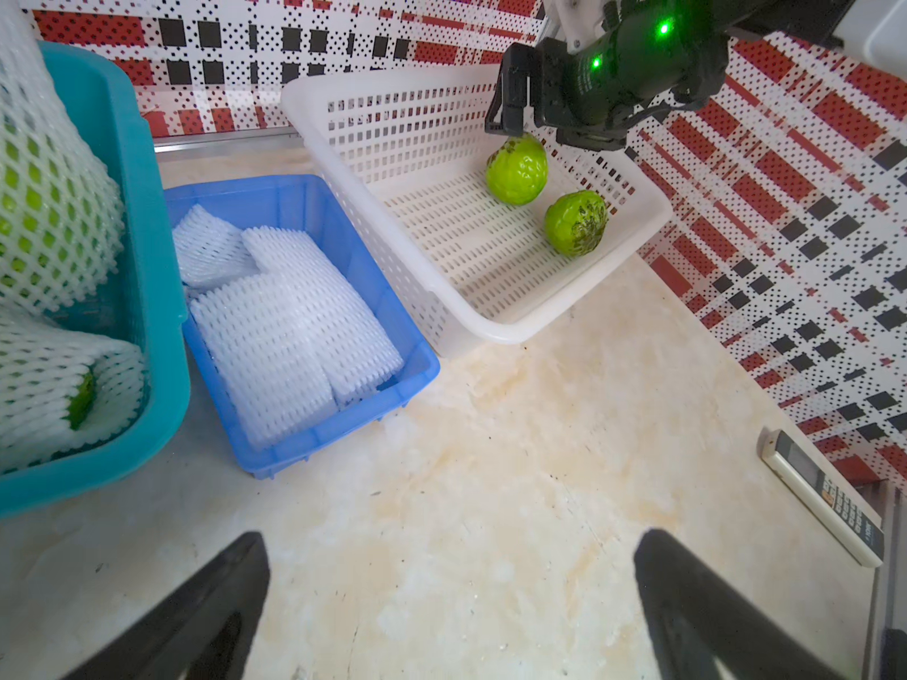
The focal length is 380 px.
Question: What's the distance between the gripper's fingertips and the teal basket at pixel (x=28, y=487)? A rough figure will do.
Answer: roughly 0.15 m

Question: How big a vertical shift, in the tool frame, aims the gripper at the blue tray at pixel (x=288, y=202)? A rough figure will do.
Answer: You need 0.04 m up.

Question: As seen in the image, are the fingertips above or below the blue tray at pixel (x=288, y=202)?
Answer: In the image, the fingertips are below the blue tray at pixel (x=288, y=202).

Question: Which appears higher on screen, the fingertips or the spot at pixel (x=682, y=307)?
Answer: The spot at pixel (x=682, y=307) is higher in the frame.

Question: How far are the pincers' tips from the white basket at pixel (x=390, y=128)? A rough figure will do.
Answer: approx 0.39 m

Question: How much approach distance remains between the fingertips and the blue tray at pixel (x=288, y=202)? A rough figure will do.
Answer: Around 0.26 m to go.

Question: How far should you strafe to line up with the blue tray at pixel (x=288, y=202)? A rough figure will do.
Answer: Should be 0.13 m to the left.

